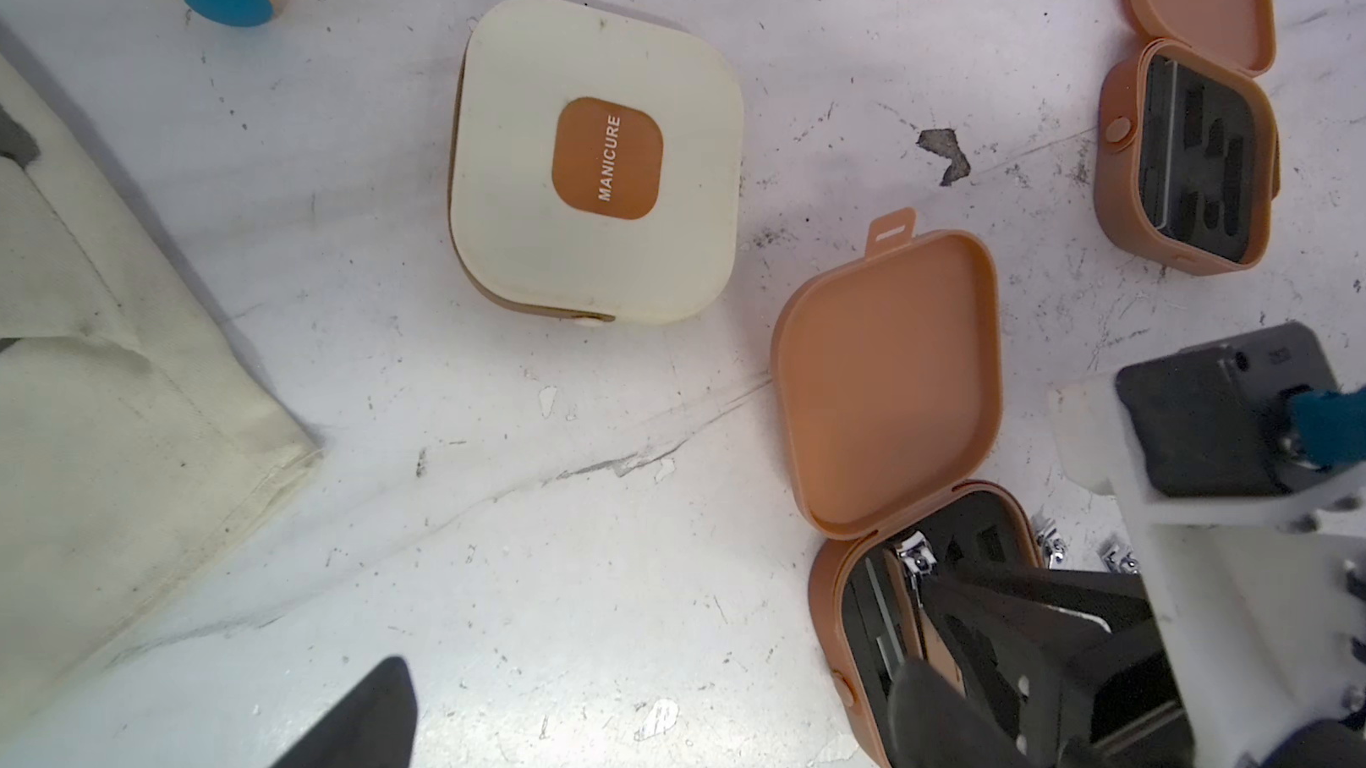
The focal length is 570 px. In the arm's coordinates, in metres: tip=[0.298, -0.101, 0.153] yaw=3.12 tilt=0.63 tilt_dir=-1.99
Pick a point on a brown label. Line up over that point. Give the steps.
Brown label: pixel (609, 137)
Going straight down, the gripper lands at: (568, 543)
Gap right in the image: about 0.010 m
Gap up in the image: about 0.143 m
Image right, in the arm's axes = (cos(yaw), sin(yaw)) = (cos(3.12), sin(3.12)) = (-1.000, 0.022)
Image up, in the arm's axes = (-sin(yaw), cos(yaw)) = (-0.022, -1.000)
Move = gap right * image right + gap up * image up = 0.010 * (-1.000, 0.022) + 0.143 * (-0.022, -1.000) = (-0.013, -0.143) m
New position = tip + move = (0.298, -0.101) + (-0.013, -0.143) = (0.285, -0.244) m
Length of the move = sqrt((-0.013)^2 + (-0.143)^2) = 0.144 m
Lined up to begin with (within 0.02 m)? 0.144 >= 0.02, so no
